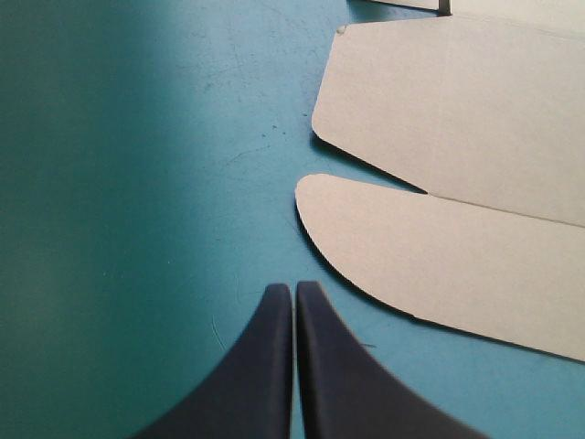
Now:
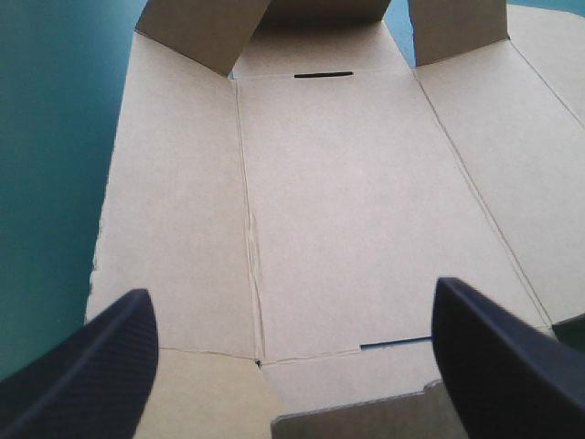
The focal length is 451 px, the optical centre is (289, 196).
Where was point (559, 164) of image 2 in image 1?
out of view
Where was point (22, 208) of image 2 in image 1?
[73, 160]
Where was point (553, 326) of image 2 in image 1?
out of view
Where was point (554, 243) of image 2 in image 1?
out of view
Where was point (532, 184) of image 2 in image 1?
out of view
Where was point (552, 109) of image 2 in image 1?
out of view
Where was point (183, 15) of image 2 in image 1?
out of view
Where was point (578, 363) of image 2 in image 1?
on the gripper
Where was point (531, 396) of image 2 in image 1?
on the gripper
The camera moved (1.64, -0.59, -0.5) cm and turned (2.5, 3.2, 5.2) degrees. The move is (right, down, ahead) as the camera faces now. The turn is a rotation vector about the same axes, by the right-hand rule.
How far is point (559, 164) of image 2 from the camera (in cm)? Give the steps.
Same point in image 1: out of view, so can't triangulate
Depth ≈ 39.9 cm
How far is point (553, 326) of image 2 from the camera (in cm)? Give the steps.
Same point in image 1: out of view, so can't triangulate
Depth ≈ 30.5 cm
